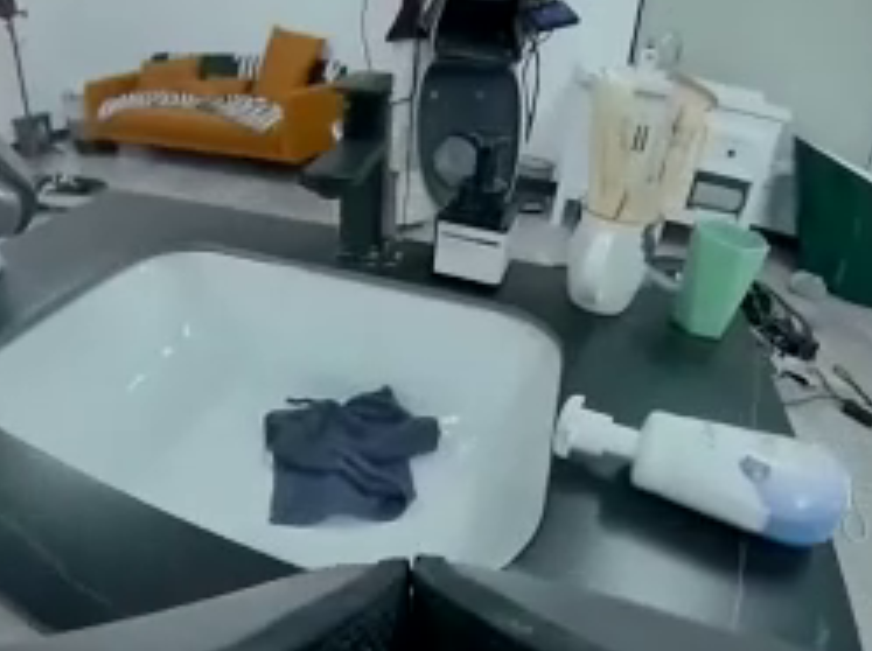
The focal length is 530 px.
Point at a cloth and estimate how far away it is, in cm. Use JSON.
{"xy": [337, 456], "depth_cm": 46.2}
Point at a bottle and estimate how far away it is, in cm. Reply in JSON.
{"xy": [775, 488], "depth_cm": 24.3}
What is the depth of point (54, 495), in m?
0.259
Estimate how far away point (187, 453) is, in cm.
47.0
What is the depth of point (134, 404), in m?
0.477
